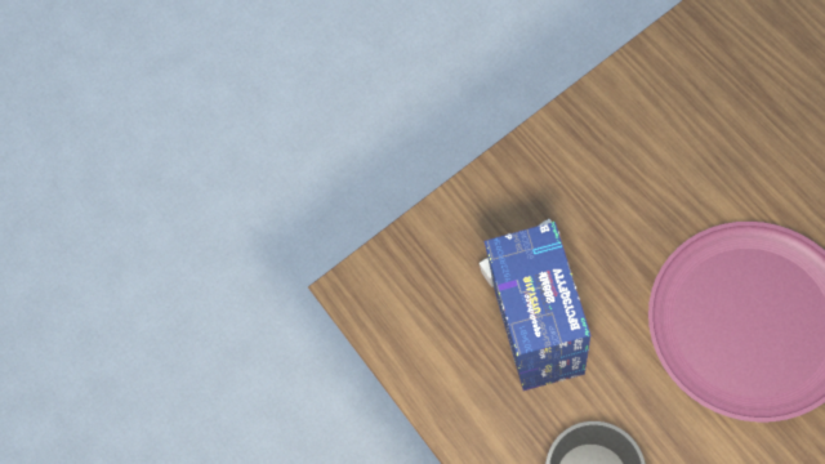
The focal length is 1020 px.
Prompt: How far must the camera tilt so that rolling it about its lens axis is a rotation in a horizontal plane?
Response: 20 degrees

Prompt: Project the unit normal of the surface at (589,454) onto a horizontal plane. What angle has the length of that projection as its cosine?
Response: 90 degrees

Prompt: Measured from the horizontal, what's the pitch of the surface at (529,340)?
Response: 0 degrees

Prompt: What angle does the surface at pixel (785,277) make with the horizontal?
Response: 0 degrees

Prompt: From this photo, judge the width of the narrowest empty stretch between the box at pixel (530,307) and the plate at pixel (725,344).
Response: 0.07 m

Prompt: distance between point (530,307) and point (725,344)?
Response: 0.25 m

